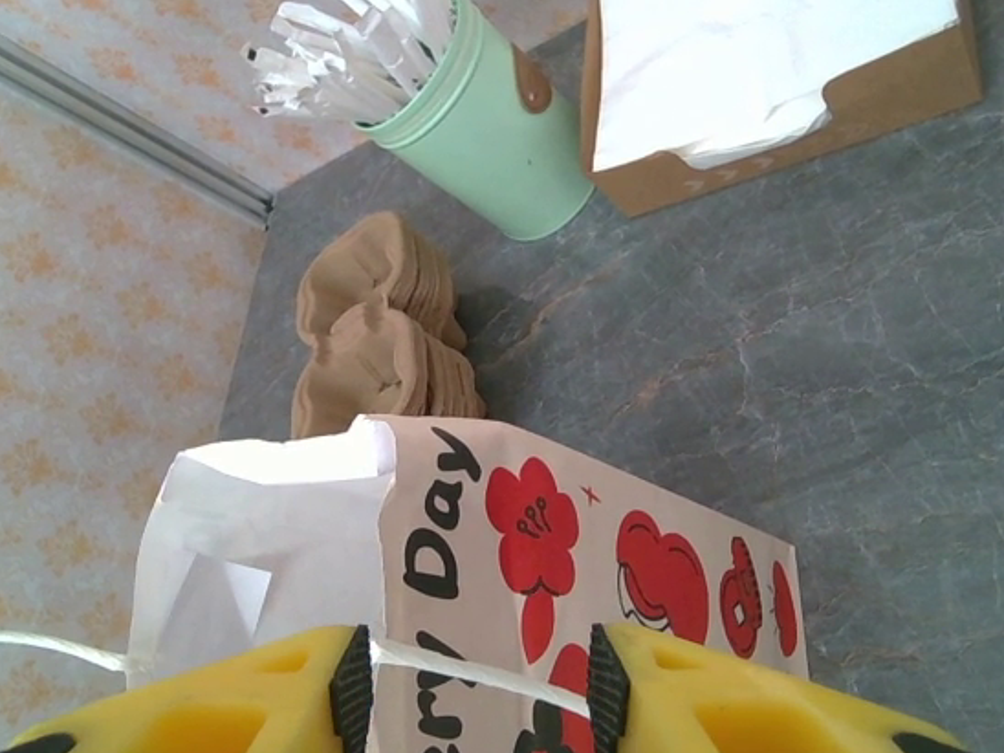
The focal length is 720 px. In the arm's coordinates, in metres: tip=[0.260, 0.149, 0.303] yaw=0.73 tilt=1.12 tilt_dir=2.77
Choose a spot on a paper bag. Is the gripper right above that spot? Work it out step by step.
Paper bag: pixel (475, 539)
Spot straight below the gripper: (975, 719)
Offset right in the picture ≈ -0.057 m
Offset up in the picture ≈ 0.037 m
Picture right, in the arm's axes = (cos(yaw), sin(yaw)) = (cos(0.73), sin(0.73)) = (0.745, 0.667)
Picture up, in the arm's axes = (-sin(yaw), cos(yaw)) = (-0.667, 0.745)
Move = offset right · picture right + offset up · picture up = -0.057 · (0.745, 0.667) + 0.037 · (-0.667, 0.745) = (-0.067, -0.010) m
New position = tip + move = (0.260, 0.149) + (-0.067, -0.010) = (0.193, 0.139) m
Distance to move = √((-0.067)² + (-0.010)²) = 0.068 m
Lined up (within 0.02 m)? 0.068 ≥ 0.02, so no
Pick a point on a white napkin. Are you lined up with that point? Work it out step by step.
White napkin: pixel (728, 44)
Spot straight below the gripper: (975, 719)
Offset right in the picture ≈ -0.014 m
Offset up in the picture ≈ 0.363 m
Picture right, in the arm's axes = (cos(yaw), sin(yaw)) = (cos(0.73), sin(0.73)) = (0.745, 0.667)
Picture up, in the arm's axes = (-sin(yaw), cos(yaw)) = (-0.667, 0.745)
Move = offset right · picture right + offset up · picture up = -0.014 · (0.745, 0.667) + 0.363 · (-0.667, 0.745) = (-0.253, 0.261) m
New position = tip + move = (0.260, 0.149) + (-0.253, 0.261) = (0.007, 0.410) m
Distance to move = √((-0.253)² + 0.261²) = 0.363 m
Lined up (within 0.02 m)? 0.363 ≥ 0.02, so no
